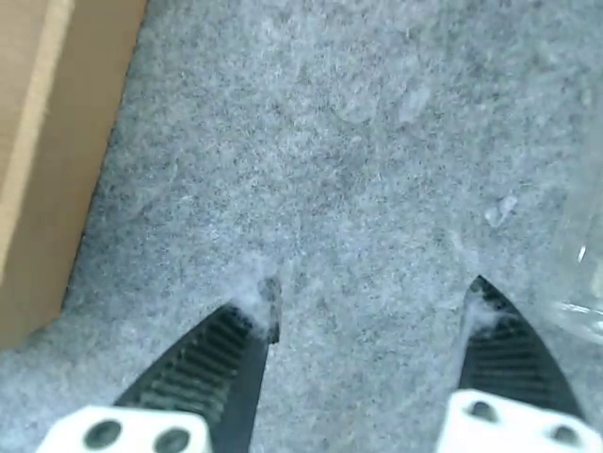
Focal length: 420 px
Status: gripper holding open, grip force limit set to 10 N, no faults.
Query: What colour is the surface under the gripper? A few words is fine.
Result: Mottled grey
Query: Could you estimate how far the surface at (58,198) is from the camera? [centimetres]
Result: Depth: 12.8 centimetres.
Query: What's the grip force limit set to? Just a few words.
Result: 10 N
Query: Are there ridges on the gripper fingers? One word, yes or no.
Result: Yes
Query: Estimate depth: the cardboard box at (38,160). [centimetres]
Result: Estimated at 11.2 centimetres.
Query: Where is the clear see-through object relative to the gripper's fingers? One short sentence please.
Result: The clear object is to the right of the gripper's fingers.
